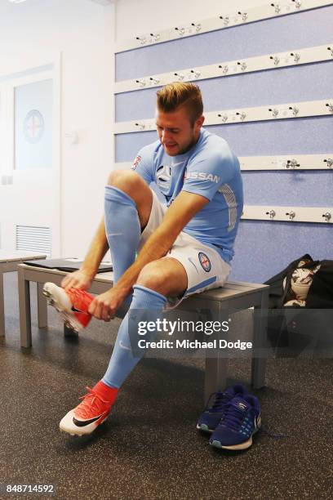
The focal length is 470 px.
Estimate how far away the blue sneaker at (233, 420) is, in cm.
132.1
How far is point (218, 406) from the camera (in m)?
1.40
